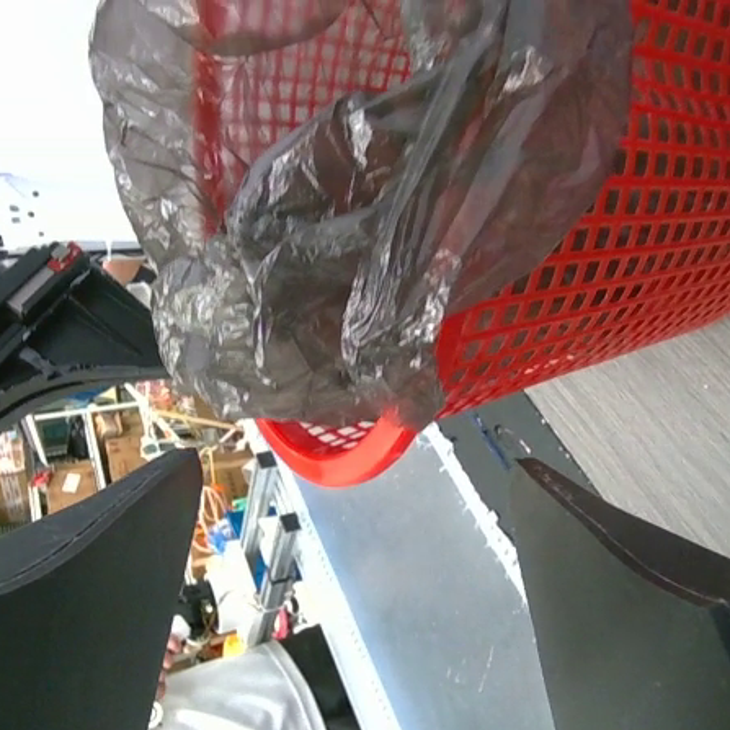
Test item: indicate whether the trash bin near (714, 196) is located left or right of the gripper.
Right.
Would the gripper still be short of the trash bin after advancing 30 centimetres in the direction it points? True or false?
False.
